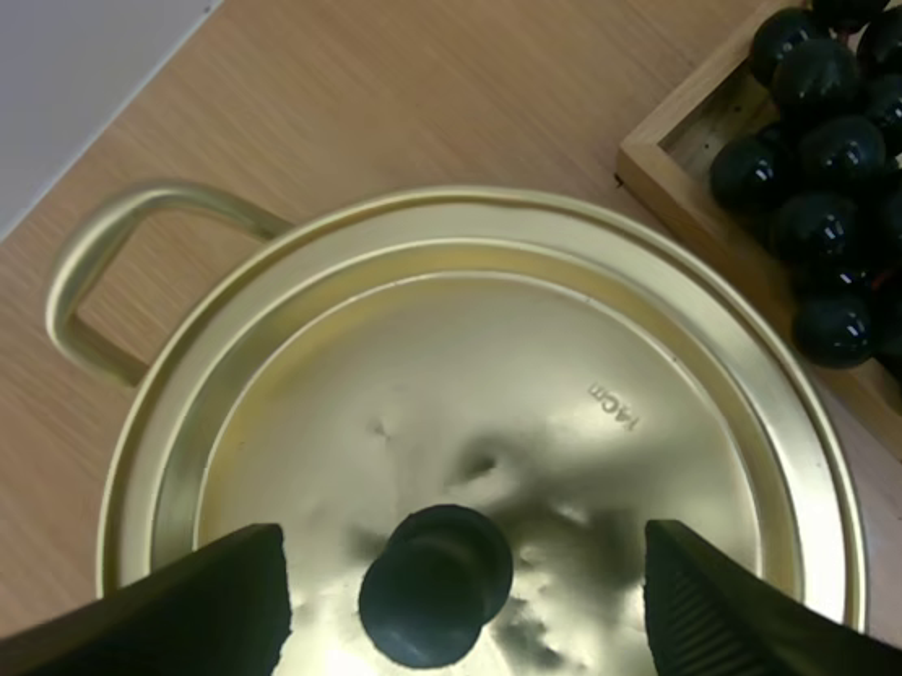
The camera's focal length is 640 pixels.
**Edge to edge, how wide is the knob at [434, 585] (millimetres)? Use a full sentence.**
Edge to edge, the knob at [434, 585] spans 24 millimetres.

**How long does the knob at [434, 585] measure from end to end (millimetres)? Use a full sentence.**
The span of the knob at [434, 585] along its longest direction is 34 millimetres.

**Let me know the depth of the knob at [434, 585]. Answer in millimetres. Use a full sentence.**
From the lens, the knob at [434, 585] is about 113 millimetres away.

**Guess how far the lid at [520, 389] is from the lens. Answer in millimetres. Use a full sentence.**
Seen from the camera, the lid at [520, 389] lies at a depth of 143 millimetres.

